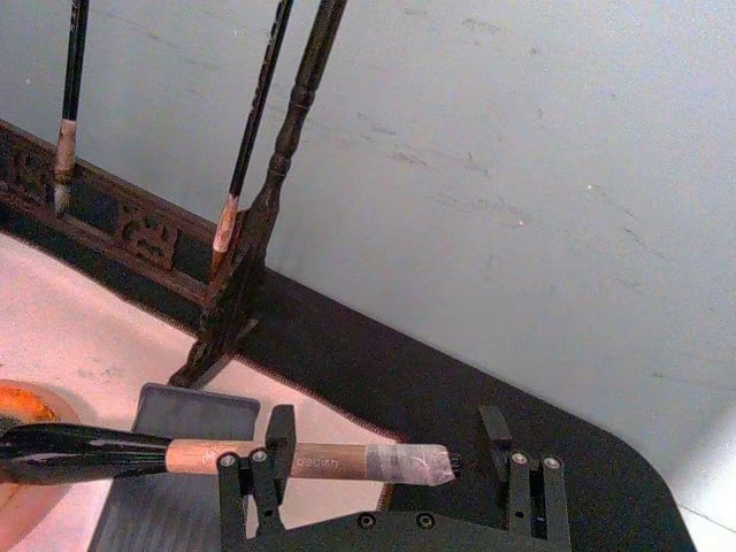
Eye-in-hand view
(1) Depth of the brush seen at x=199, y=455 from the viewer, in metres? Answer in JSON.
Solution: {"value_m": 0.160}
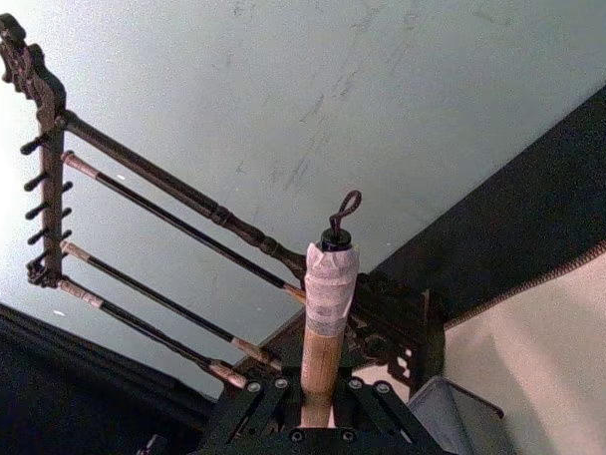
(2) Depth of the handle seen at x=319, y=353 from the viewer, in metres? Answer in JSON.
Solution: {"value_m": 0.137}
